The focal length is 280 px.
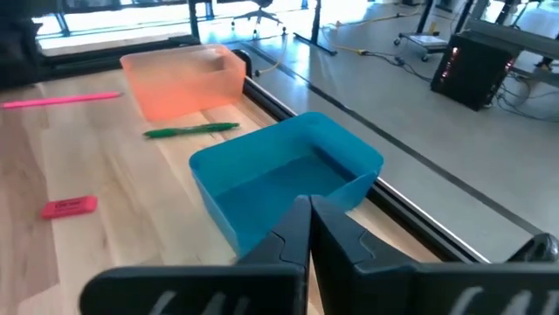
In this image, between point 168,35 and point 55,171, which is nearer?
point 55,171

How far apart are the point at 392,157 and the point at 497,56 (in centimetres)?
119.2

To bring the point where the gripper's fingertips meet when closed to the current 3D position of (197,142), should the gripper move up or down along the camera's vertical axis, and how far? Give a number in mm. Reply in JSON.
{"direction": "up", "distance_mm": 43}

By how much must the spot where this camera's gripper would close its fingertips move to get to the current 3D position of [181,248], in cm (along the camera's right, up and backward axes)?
(-11.4, -7.2, -17.3)

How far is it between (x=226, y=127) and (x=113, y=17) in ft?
11.448

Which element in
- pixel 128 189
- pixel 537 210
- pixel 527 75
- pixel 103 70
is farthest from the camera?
pixel 527 75

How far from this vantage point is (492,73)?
214.0cm

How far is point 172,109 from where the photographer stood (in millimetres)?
451

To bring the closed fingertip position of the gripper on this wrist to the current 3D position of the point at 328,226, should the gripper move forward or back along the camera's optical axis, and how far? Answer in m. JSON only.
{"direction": "back", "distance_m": 0.031}

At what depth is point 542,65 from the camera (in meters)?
2.595

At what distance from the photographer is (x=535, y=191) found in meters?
1.656

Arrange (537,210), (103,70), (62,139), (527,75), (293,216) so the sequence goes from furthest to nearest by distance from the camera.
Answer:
(527,75) → (537,210) → (103,70) → (62,139) → (293,216)

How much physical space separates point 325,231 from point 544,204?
6.904 feet

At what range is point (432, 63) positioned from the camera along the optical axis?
310.7 cm

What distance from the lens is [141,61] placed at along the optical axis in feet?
1.609

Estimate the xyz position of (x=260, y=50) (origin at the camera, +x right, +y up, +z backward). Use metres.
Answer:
(-0.261, 1.183, -3.086)

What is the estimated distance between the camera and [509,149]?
1.963 meters

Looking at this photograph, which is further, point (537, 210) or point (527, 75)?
point (527, 75)

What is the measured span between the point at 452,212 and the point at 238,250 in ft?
5.082

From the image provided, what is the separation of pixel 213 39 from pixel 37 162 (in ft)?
10.547

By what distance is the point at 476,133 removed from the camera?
6.856 ft

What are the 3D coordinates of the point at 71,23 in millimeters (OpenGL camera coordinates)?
(-2259, 1431, -2959)

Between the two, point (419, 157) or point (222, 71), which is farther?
point (419, 157)

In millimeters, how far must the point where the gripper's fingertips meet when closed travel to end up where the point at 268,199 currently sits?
233

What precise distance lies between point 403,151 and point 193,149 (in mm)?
1718

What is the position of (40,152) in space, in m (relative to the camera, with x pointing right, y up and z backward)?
(-0.328, 0.008, -0.375)

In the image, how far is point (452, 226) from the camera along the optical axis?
4.648 ft
